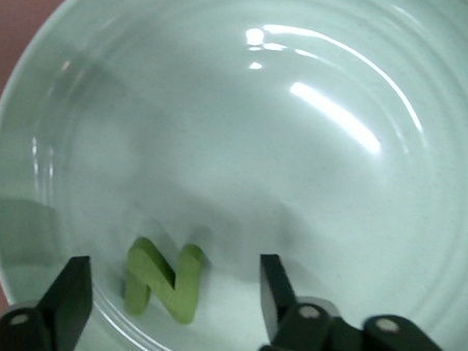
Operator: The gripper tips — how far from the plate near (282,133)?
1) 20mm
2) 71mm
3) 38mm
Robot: 2)
